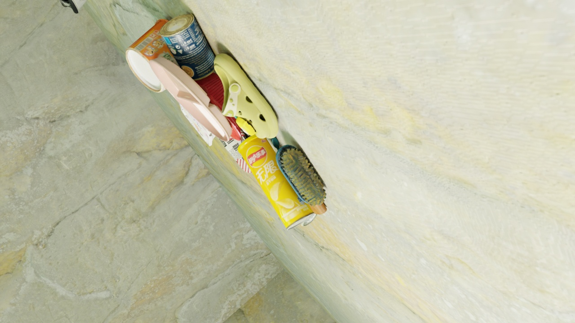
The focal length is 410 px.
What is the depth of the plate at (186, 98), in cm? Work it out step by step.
Edge pixels: (152, 59), (230, 137)
Physical span across the line of sight ≈ 23.2 cm
Apparent span = √((230 - 152)² + (137 - 59)²) = 110 px
Depth = focal length · physical span / apparent span = 410 · 23.2 / 110 = 86.5 cm
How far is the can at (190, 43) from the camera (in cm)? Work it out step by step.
Edge pixels: (173, 17), (206, 76)
Physical span across the line of sight ≈ 13.6 cm
Apparent span = √((206 - 173)² + (76 - 17)²) = 68 px
Depth = focal length · physical span / apparent span = 410 · 13.6 / 68 = 82.0 cm
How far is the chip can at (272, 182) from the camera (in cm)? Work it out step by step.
Edge pixels: (248, 137), (304, 225)
Physical span across the line of sight ≈ 22.8 cm
Apparent span = √((304 - 248)² + (225 - 137)²) = 104 px
Depth = focal length · physical span / apparent span = 410 · 22.8 / 104 = 89.9 cm
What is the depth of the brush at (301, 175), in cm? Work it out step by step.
Edge pixels: (282, 145), (320, 204)
Physical span across the line of sight ≈ 14.2 cm
Apparent span = √((320 - 282)² + (204 - 145)²) = 70 px
Depth = focal length · physical span / apparent span = 410 · 14.2 / 70 = 83.2 cm
